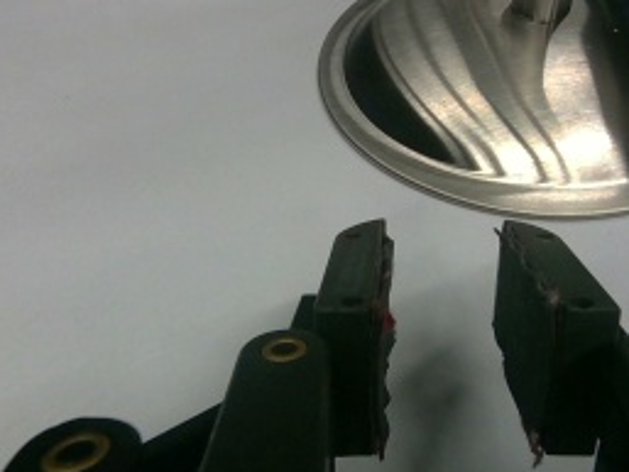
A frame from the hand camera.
Estimate depth: the point at 223,167. Answer in mm. Roughly is fine. Answer in JSON. -> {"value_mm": 166}
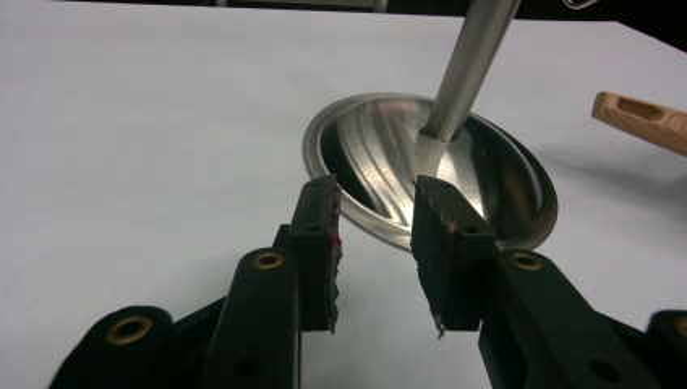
Estimate depth: the point at 211,183. Answer in mm. Roughly is fine. Answer in JSON. -> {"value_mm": 167}
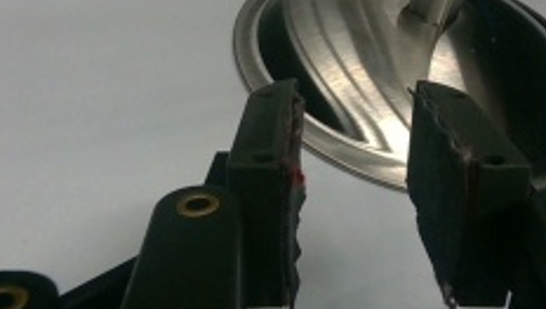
Estimate depth: the point at 222,45. Answer in mm. Roughly is fine. Answer in JSON. -> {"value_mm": 194}
